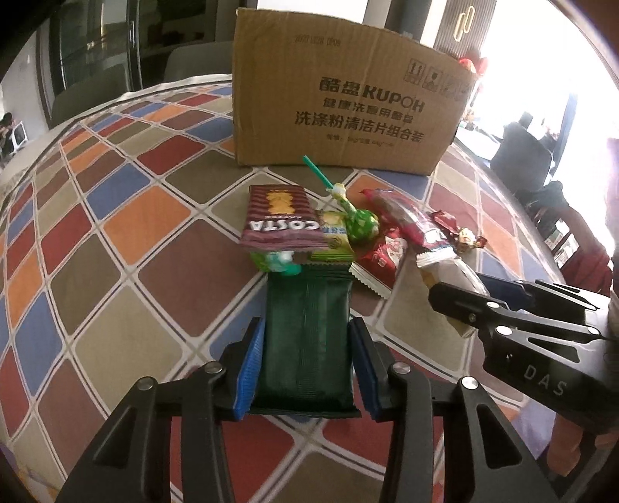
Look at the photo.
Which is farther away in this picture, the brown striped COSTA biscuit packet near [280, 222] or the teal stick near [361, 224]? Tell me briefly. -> The teal stick is further away.
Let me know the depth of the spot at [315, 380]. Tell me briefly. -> Estimated at 9.7 cm.
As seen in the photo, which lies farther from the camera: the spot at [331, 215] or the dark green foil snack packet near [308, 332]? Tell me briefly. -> That's the spot at [331, 215].
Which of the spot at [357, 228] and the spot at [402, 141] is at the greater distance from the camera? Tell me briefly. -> Looks like the spot at [402, 141].
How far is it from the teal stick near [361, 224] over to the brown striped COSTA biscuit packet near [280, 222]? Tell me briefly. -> My estimate is 6.0 cm.
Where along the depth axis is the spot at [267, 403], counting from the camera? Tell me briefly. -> The camera is 9.3 cm from the spot at [267, 403].
